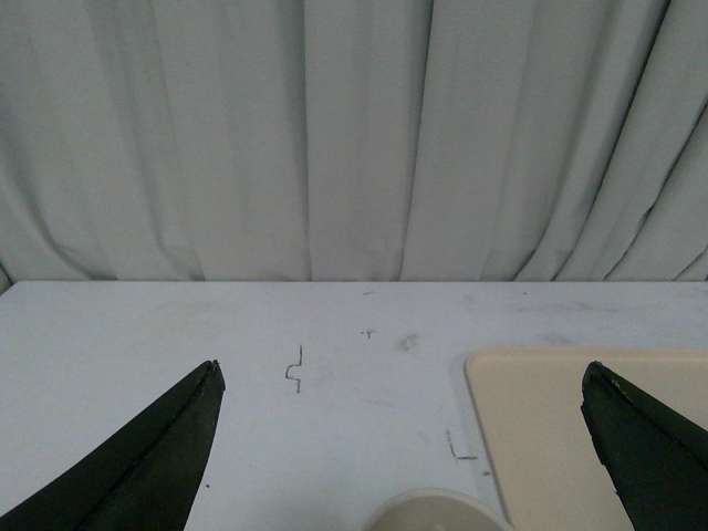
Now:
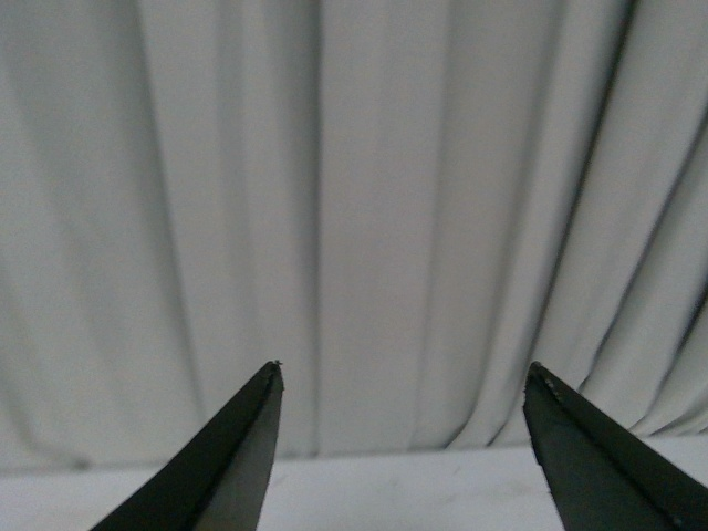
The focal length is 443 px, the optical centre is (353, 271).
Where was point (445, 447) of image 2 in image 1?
[513, 277]
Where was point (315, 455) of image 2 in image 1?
[399, 277]
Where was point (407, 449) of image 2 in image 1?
[480, 277]
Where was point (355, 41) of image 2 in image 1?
out of view
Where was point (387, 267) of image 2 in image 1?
[486, 73]
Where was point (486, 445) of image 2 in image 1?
[550, 277]
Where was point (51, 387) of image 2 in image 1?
[190, 189]
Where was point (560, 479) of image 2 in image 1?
on the gripper
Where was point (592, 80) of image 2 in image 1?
out of view
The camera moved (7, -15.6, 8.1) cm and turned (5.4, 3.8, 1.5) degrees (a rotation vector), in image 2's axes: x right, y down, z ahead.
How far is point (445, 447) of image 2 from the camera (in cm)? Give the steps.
Same point in image 1: (513, 277)
Lens distortion: small
Without the rotation = (513, 277) rotated by (-5.4, -3.8, -1.5) degrees = (482, 315)
Shift in y = 315 - 447 = -132 px
Pixels from centre = 315 - 271 = 44 px
Depth = (focal length * move down - pixels from centre * move ahead) / shift = (443 * (-15.6) - 44 * 8.1) / (-132) = (-6910.8 - 356.4) / (-132) = -7267.2 / (-132) = 55.1 cm
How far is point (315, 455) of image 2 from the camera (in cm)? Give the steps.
Same point in image 1: (399, 277)
Lens distortion: small
Without the rotation = (399, 277) rotated by (-5.4, -3.8, -1.5) degrees = (370, 318)
Shift in y = 318 - 455 = -137 px
Pixels from centre = 318 - 271 = 47 px
Depth = (focal length * move down - pixels from centre * move ahead) / shift = (443 * (-15.6) - 47 * 8.1) / (-137) = (-6910.8 - 380.7) / (-137) = -7291.5 / (-137) = 53.2 cm
